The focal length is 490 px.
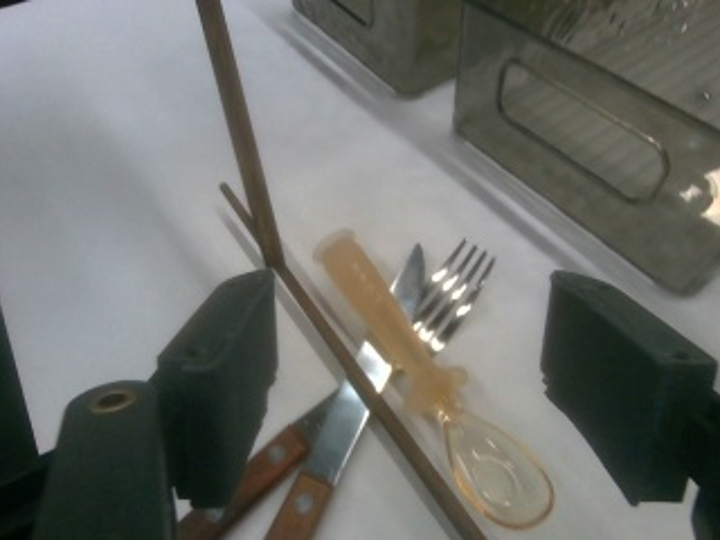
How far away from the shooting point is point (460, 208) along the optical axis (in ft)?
0.805

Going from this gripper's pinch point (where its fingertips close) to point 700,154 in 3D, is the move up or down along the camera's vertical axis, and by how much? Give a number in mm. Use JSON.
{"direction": "up", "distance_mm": 46}

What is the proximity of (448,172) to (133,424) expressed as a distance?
0.737ft

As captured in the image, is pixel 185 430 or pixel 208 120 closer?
pixel 185 430

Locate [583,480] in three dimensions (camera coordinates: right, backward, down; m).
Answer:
(0.078, -0.169, 0.074)

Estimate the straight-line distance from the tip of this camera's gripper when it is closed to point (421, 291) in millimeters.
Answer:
105

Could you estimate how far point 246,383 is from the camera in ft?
0.268

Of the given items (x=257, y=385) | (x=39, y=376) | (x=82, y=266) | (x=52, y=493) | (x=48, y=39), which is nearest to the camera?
(x=52, y=493)

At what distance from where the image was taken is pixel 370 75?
31.4 centimetres

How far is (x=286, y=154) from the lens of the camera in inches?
10.90

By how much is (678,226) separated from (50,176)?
315 mm

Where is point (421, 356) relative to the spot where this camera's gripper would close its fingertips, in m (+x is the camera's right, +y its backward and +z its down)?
(0.013, -0.074, 0.026)

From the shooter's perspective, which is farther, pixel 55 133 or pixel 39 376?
pixel 55 133

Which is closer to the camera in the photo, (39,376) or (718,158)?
(718,158)

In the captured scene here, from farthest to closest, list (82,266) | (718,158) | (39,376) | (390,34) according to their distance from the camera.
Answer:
(390,34) → (82,266) → (39,376) → (718,158)

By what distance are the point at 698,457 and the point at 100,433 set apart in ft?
0.261

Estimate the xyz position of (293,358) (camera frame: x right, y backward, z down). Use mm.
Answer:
(-27, -204, 37)

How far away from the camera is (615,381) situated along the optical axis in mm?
77

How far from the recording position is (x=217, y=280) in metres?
0.230

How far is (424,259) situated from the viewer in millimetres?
221

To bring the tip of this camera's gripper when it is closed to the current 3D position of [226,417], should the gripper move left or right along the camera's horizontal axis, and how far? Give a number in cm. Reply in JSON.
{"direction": "left", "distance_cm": 3.0}

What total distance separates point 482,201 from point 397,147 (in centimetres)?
6.0

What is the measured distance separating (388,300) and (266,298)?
4.09 inches

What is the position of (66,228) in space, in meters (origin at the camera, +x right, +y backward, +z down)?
(-0.153, -0.256, -0.022)

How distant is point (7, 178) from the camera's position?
0.281 m

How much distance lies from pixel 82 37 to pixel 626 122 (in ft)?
1.244

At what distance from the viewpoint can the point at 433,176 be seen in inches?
10.20
